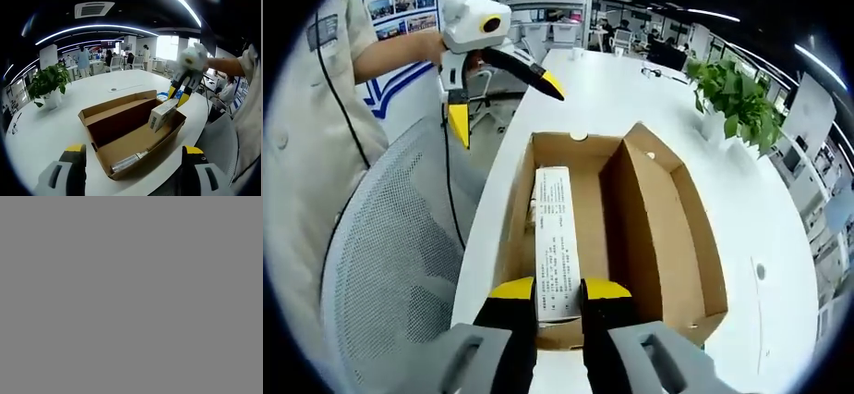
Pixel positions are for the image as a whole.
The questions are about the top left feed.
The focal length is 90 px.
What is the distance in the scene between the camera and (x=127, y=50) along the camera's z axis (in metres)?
3.189

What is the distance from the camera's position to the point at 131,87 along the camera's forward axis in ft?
2.170

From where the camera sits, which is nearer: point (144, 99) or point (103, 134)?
point (103, 134)

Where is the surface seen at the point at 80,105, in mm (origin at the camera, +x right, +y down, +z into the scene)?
(-318, -5, 438)

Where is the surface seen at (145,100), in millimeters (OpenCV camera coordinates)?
(49, -28, 385)

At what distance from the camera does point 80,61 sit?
197.7 cm

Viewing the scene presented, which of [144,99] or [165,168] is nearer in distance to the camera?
[165,168]

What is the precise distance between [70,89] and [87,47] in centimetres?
645.6

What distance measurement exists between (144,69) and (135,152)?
3.859m

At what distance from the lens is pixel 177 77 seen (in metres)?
0.230

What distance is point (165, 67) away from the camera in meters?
4.146

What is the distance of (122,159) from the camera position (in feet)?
0.723

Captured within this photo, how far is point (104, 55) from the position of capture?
4415 mm

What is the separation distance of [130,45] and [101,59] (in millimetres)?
1864

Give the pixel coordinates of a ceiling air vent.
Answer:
[94,9]

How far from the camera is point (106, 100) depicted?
48.8 cm

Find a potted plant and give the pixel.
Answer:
(49, 84)

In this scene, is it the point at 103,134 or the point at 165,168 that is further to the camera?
the point at 103,134

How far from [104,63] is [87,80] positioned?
232.9 cm
